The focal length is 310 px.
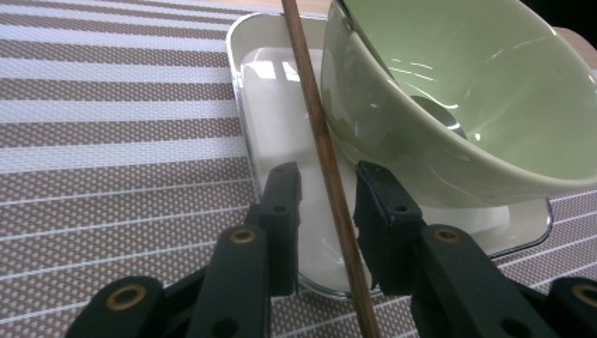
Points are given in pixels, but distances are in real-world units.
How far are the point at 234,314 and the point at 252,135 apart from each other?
10.1cm

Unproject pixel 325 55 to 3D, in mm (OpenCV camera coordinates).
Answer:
(10, -42, 112)

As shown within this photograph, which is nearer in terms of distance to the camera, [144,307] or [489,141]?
[144,307]

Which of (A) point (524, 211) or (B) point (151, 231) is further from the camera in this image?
(A) point (524, 211)

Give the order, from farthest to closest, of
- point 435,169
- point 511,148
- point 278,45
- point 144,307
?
point 278,45
point 511,148
point 435,169
point 144,307

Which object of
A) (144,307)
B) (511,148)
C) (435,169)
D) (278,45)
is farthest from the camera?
(278,45)

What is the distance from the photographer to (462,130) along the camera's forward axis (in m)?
0.17

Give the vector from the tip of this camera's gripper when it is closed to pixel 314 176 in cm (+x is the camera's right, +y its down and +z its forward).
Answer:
(-0.2, -0.4, 2.9)

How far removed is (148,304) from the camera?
0.183 ft

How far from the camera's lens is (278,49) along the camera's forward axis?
179 mm

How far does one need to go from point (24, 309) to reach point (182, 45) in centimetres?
13.1

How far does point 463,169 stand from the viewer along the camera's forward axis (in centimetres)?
9.1

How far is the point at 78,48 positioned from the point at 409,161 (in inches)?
6.17

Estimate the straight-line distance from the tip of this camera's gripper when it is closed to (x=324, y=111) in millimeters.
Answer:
31

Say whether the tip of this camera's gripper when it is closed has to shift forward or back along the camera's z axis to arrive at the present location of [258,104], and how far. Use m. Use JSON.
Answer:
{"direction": "forward", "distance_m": 0.042}

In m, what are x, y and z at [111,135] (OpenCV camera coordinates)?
(-0.078, -0.014, 0.127)

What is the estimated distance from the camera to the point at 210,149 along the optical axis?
0.14m

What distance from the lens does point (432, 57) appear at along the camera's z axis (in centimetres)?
16.6

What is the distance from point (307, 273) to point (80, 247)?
3.19 inches

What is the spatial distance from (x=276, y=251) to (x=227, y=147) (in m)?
0.08

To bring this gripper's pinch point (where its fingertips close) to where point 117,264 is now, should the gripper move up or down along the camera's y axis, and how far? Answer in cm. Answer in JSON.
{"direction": "down", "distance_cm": 2.5}

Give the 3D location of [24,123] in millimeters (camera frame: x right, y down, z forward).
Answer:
(-108, -18, 119)

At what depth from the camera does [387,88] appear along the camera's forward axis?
0.09 meters

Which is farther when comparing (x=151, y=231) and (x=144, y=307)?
(x=151, y=231)

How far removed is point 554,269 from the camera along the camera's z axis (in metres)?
0.16

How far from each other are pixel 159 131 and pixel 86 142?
28 millimetres

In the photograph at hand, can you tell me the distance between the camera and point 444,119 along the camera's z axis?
17.3cm
